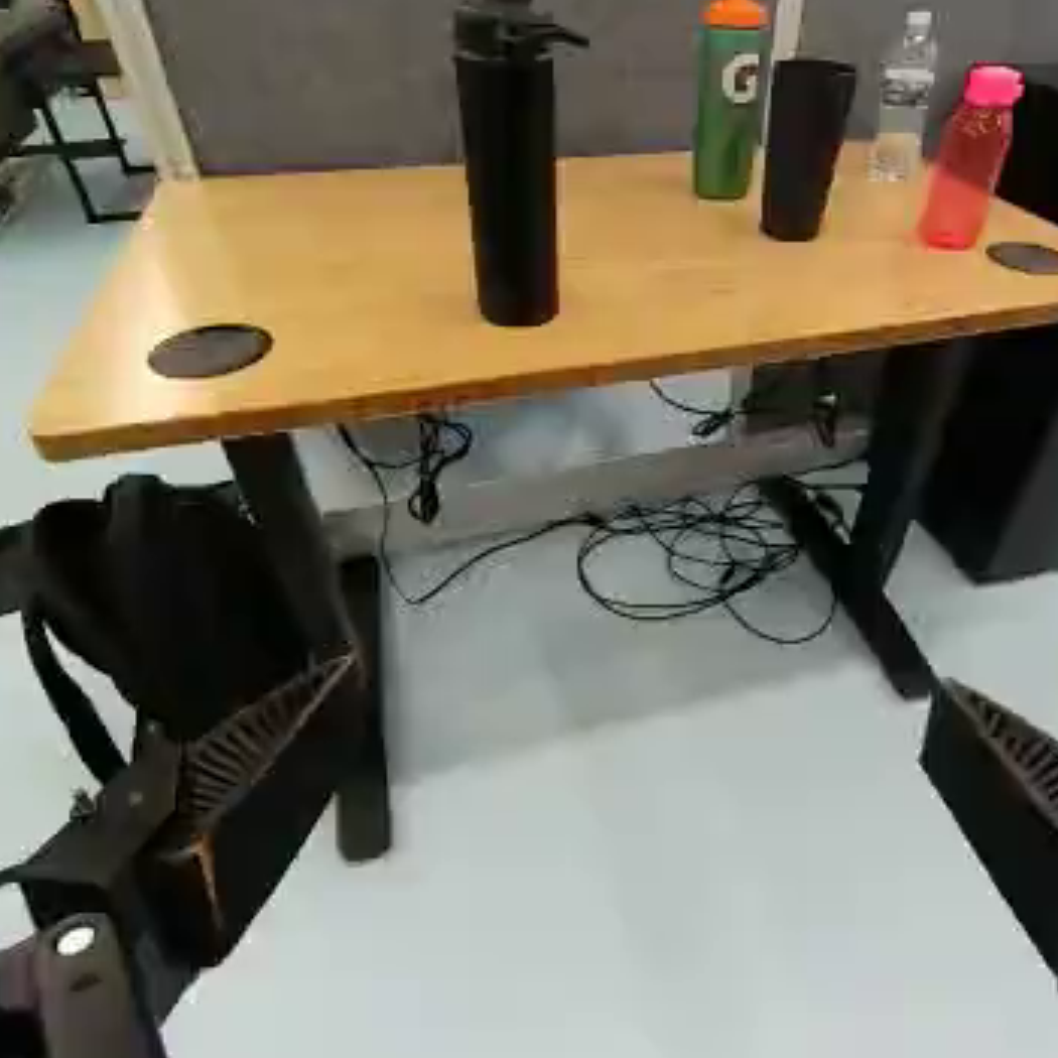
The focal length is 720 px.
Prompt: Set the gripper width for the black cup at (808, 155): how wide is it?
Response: 76 millimetres

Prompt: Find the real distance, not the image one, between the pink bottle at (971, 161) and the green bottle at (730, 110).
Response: 285 millimetres

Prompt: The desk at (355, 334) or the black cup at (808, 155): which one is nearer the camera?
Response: The desk

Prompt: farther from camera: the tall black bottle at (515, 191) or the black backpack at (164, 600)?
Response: The black backpack

